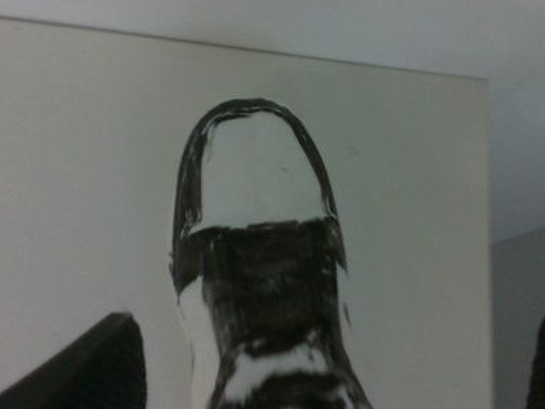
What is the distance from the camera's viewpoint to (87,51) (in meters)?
0.237

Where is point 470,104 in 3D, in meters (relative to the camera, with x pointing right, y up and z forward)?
(0.078, 0.040, 0.250)

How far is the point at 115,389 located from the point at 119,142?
0.465 ft

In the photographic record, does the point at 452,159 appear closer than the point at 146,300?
No

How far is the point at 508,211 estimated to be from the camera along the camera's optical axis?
1.388 feet

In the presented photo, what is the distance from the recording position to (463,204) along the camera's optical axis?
0.241 metres

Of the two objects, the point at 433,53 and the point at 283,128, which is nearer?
the point at 283,128

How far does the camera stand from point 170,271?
0.222 metres

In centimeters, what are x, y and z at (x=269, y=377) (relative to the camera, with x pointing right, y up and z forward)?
(-0.1, -4.0, 15.1)

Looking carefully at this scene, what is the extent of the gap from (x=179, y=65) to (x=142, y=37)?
0.057 ft

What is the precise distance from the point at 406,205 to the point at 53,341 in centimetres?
13.2

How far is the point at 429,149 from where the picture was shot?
0.801 feet

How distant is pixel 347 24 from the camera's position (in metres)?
0.235

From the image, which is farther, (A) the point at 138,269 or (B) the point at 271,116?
(A) the point at 138,269

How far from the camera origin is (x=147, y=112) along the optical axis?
235 millimetres

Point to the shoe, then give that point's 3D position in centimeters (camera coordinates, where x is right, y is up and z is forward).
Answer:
(262, 272), at (-0.3, -1.8, 16.9)

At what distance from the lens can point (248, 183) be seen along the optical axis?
0.186 meters

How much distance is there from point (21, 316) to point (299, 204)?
0.101 metres
